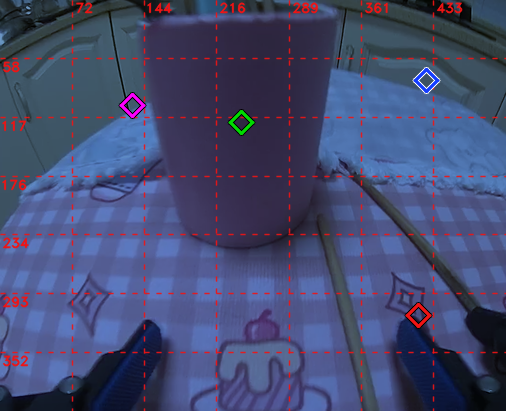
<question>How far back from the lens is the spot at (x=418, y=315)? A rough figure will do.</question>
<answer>Roughly 121 mm.</answer>
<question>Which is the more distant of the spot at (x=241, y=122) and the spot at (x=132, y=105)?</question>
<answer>The spot at (x=132, y=105).</answer>
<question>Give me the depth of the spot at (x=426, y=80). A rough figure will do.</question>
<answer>Roughly 561 mm.</answer>
